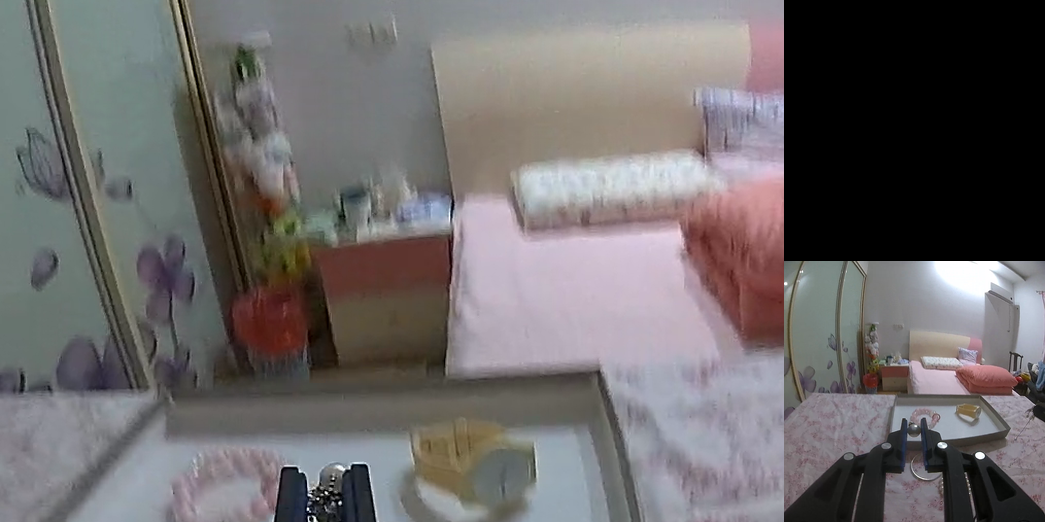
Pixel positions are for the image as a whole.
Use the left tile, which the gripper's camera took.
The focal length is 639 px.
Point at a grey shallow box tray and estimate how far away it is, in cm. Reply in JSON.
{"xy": [620, 486], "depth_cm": 30.6}
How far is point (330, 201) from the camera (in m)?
2.37
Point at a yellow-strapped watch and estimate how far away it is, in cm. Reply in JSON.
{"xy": [474, 463], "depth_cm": 32.5}
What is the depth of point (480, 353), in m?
1.20
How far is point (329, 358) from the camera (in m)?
2.29
